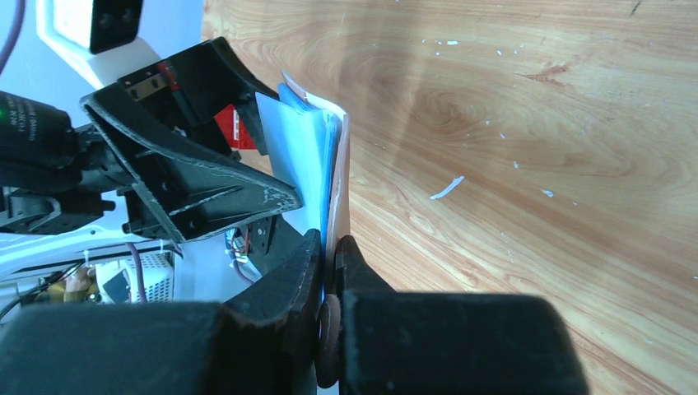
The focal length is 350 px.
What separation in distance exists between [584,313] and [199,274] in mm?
688

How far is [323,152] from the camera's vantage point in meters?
0.153

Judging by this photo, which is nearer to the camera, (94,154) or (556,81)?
(556,81)

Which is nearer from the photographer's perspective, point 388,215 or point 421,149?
point 421,149

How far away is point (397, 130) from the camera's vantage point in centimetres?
30.0

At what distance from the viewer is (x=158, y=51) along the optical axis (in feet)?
2.077

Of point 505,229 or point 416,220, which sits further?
point 416,220

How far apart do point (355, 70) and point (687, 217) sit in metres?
0.260

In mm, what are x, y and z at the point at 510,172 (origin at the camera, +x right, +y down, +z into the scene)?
(108, -15, 231)

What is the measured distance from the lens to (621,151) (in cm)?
18.5

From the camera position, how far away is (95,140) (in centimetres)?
25.3

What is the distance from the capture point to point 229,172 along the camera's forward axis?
7.89 inches

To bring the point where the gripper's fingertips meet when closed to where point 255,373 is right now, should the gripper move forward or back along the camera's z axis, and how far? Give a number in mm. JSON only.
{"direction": "back", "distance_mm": 96}

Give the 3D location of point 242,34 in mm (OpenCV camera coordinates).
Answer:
(-146, -228, 499)

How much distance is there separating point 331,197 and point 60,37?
19.4 centimetres

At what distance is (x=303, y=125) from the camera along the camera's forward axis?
17.3 centimetres

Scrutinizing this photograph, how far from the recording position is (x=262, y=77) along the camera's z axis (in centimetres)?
46.5

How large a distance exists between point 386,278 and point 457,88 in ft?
0.571

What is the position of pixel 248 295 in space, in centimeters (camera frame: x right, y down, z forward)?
(-2.3, 2.4, 8.5)

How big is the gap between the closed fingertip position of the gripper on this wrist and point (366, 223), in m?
0.191

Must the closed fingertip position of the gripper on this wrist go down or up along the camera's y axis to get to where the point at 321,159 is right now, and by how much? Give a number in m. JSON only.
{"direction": "up", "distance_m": 0.034}

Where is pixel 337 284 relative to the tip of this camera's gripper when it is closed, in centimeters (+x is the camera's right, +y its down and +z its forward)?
(0.3, 0.9, -4.2)

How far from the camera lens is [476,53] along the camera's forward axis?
0.791ft

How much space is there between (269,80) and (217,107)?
0.198m

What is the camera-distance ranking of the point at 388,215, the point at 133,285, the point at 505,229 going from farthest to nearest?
the point at 133,285
the point at 388,215
the point at 505,229

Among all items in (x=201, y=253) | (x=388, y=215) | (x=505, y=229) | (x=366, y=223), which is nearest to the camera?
(x=505, y=229)

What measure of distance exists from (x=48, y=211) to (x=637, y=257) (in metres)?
0.402
